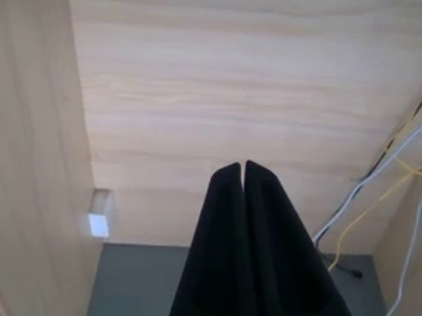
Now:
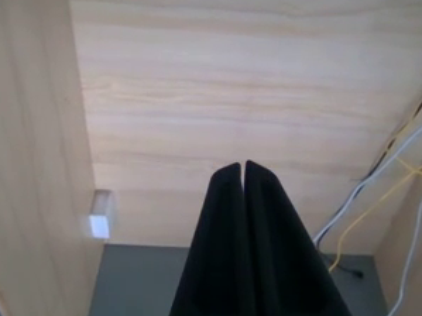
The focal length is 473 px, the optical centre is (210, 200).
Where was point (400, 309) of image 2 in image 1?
[398, 309]
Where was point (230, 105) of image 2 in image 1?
[230, 104]
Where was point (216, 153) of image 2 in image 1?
[216, 152]
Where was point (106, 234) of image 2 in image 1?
[105, 233]
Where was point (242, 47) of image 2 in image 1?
[242, 46]
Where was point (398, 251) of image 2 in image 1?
[397, 251]
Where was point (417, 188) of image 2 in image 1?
[416, 188]
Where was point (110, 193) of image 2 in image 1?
[110, 192]
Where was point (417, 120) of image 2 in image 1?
[416, 120]
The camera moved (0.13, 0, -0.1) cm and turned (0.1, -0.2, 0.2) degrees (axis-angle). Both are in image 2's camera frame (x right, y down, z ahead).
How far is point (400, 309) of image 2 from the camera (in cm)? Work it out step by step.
Match in image 1: (398, 309)
Lens distortion: small
Without the rotation = (398, 309) rotated by (-0.1, 0.2, -0.2) degrees = (400, 309)
Parallax in x = 400 - 400 = 0 px, too small to triangulate
Estimated depth ≈ 108.7 cm
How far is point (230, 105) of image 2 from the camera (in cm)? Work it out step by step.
Match in image 1: (230, 104)
Lens distortion: small
Without the rotation = (230, 104) rotated by (-0.1, 0.2, -0.2) degrees = (231, 105)
Parallax in x = 231 - 230 = 1 px, too small to triangulate
Estimated depth ≈ 92.2 cm
